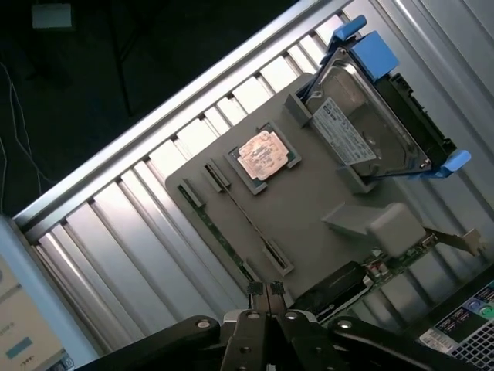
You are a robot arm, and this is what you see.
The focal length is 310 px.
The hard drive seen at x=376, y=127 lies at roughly 21cm from the camera.
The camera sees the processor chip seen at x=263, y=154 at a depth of 32cm.
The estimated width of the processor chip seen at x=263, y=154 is 5cm.
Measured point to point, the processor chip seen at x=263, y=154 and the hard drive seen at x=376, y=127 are 13cm apart.
